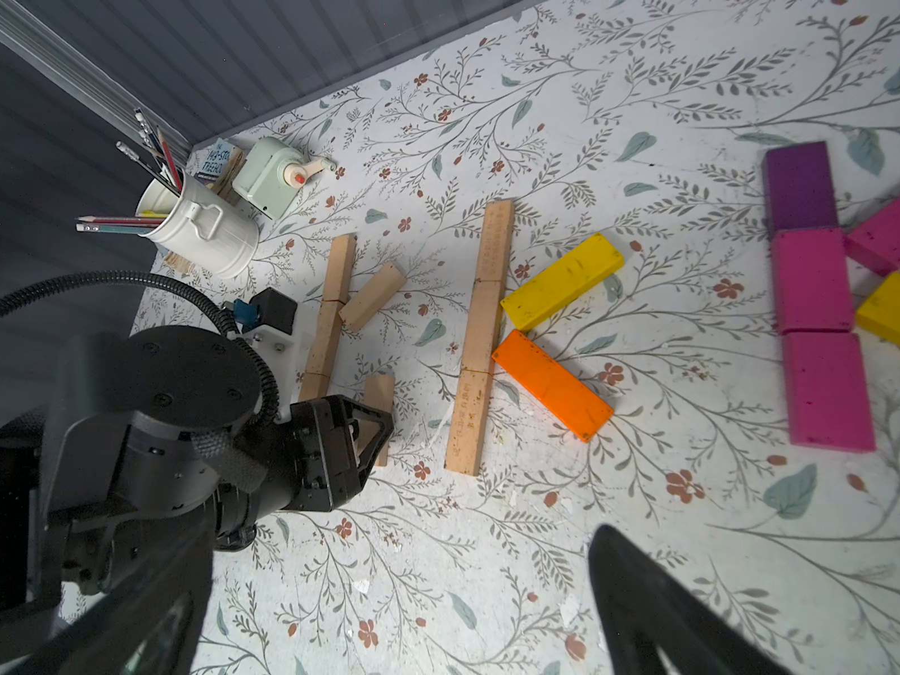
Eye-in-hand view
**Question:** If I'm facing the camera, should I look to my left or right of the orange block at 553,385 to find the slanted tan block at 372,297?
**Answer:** right

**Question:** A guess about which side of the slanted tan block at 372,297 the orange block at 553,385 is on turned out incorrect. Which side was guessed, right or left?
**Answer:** left

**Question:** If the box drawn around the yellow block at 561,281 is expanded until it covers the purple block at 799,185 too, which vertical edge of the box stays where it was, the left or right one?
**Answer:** left

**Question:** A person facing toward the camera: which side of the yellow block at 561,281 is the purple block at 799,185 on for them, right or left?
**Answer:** left

